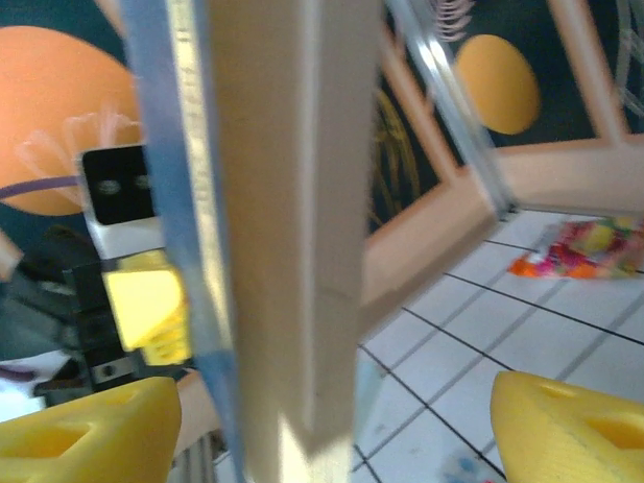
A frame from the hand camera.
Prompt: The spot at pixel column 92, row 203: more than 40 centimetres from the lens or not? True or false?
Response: false

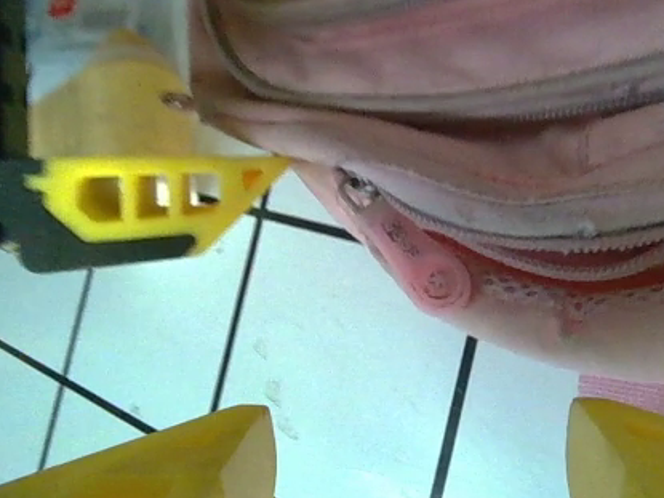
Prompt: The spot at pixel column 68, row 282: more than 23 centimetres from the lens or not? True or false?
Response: true

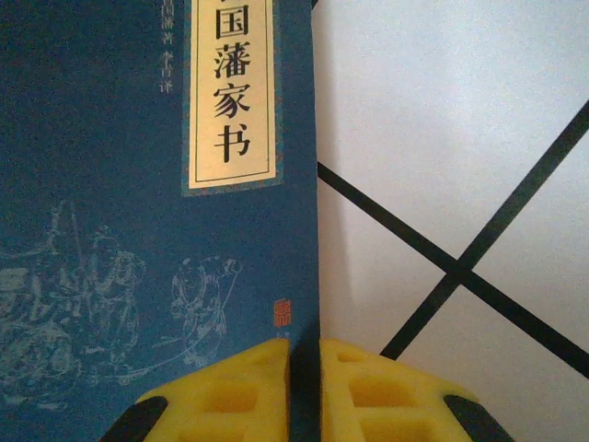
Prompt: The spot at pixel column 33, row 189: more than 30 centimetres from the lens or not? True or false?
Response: false

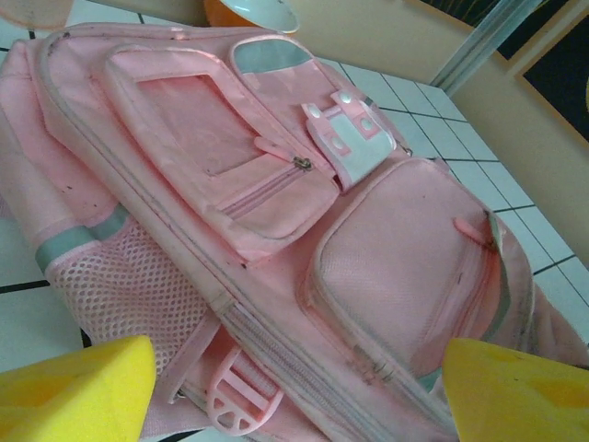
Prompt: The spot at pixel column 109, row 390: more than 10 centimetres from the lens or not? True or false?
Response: false

